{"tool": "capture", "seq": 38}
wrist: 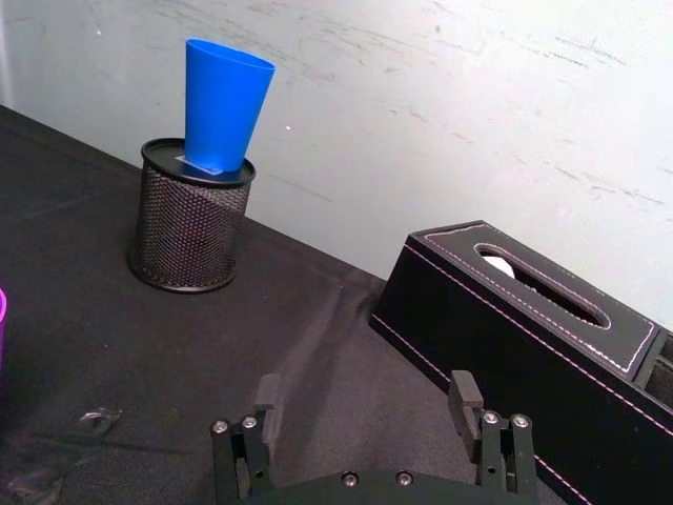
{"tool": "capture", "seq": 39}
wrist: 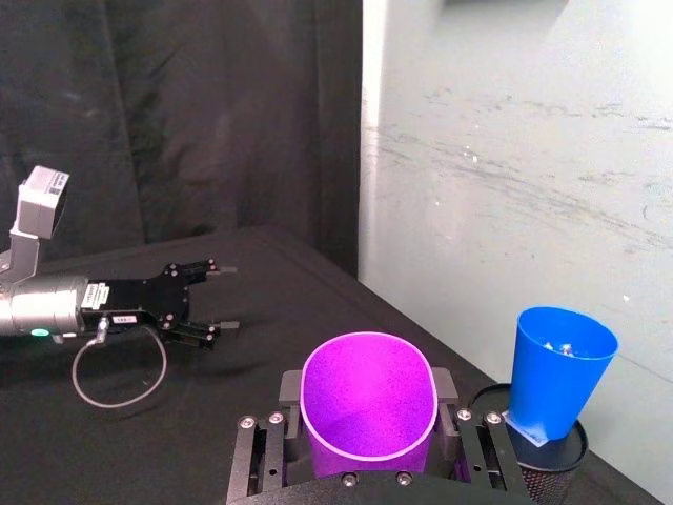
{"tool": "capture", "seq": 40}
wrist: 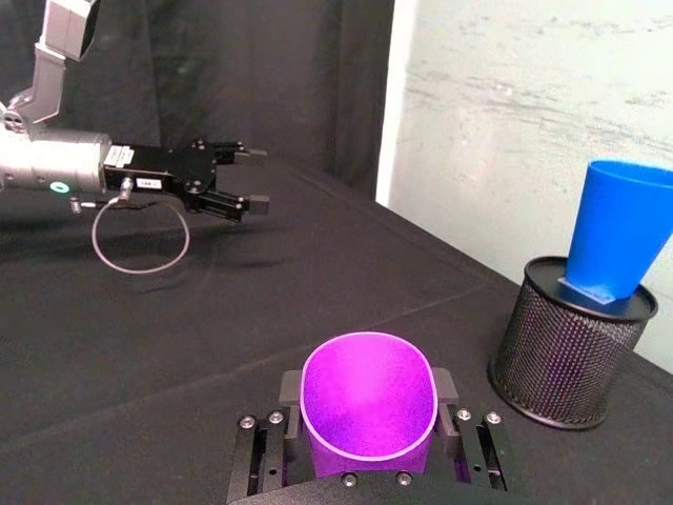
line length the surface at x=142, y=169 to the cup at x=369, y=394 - 310 mm
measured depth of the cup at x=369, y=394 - 172 mm
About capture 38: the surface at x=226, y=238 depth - 324 mm
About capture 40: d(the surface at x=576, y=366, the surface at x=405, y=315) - 167 mm
